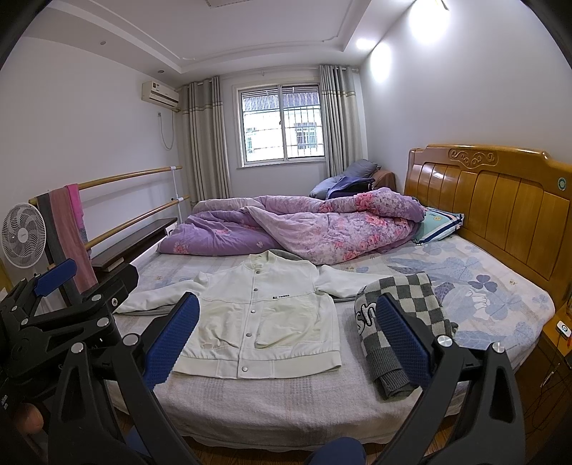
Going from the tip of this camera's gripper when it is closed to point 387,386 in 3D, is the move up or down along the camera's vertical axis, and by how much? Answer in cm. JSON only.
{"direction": "down", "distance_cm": 31.0}

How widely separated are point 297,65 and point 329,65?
1.819 ft

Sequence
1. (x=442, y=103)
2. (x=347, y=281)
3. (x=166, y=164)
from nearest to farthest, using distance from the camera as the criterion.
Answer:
(x=347, y=281)
(x=442, y=103)
(x=166, y=164)

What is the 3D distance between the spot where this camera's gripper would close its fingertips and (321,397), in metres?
0.465

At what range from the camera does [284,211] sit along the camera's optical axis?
1645mm

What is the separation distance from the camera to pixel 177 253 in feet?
4.075

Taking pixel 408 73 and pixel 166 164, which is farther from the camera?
pixel 166 164

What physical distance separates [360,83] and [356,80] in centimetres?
10.0

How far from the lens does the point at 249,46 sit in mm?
2264

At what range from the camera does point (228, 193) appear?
3610mm

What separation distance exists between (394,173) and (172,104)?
3558mm

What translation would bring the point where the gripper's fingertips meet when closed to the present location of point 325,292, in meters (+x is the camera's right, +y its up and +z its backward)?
(0.150, -0.187, -0.681)

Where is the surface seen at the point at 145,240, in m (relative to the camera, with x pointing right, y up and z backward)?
(-1.525, -0.070, -2.046)

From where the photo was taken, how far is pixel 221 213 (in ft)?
5.270

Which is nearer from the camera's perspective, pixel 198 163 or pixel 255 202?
pixel 255 202

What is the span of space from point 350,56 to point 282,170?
2.308 meters

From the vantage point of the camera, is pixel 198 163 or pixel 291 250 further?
pixel 198 163

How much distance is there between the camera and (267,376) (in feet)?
1.591

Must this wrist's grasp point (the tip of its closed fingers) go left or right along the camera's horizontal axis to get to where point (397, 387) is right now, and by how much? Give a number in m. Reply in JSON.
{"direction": "right", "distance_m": 0.249}

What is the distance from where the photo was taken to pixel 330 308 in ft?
2.368

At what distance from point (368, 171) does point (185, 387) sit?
3.004 metres

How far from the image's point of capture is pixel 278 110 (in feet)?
10.974

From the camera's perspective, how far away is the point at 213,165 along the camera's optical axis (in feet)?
11.364

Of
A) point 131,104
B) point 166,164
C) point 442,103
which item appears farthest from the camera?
point 166,164

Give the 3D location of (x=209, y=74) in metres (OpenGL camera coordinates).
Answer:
(-1.285, 2.695, -2.835)

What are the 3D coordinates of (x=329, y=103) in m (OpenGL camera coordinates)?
(0.725, 2.150, -3.121)

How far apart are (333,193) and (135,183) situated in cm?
250.6
